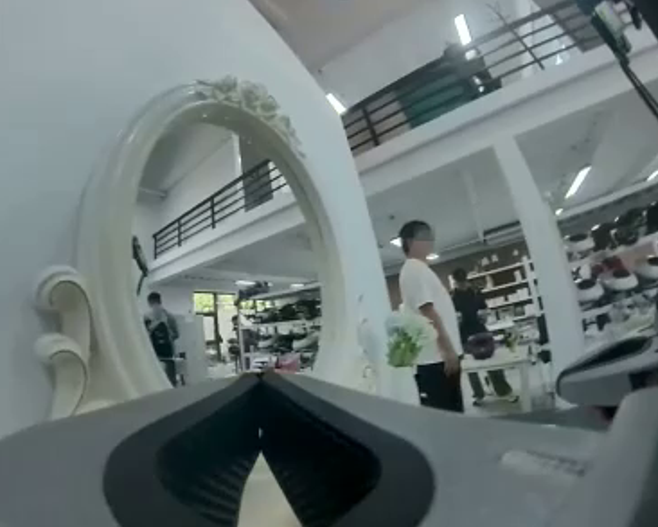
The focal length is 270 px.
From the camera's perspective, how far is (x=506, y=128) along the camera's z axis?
2320 millimetres

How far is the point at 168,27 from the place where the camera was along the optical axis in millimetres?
352

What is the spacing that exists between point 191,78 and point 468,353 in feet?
10.952

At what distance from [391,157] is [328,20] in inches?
99.90

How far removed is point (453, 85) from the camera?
2.762 metres

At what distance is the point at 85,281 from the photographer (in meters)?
0.190

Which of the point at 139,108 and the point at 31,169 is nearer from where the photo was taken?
the point at 31,169

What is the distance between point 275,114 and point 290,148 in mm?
83

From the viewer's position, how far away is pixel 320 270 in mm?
647

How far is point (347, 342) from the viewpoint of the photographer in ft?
1.912

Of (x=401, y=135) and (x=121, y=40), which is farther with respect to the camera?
(x=401, y=135)

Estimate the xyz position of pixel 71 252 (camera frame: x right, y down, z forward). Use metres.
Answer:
(-0.250, -0.006, 0.191)

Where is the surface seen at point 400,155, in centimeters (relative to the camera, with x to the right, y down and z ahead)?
(80.8, -116.2, 287.6)

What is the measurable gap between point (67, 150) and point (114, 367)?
245 millimetres

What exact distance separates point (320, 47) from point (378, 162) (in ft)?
8.049

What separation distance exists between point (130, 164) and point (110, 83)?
14.3 centimetres

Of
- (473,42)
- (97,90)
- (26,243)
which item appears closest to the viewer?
(26,243)

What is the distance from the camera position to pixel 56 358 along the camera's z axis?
0.158 metres

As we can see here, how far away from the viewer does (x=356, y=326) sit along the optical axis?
63.2cm

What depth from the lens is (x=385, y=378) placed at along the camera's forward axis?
2.321 feet

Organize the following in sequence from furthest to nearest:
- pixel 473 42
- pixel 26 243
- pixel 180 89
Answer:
pixel 473 42, pixel 180 89, pixel 26 243

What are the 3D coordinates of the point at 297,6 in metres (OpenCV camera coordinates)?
(-0.258, -3.749, 2.997)

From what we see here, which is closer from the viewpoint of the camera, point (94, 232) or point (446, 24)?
point (94, 232)
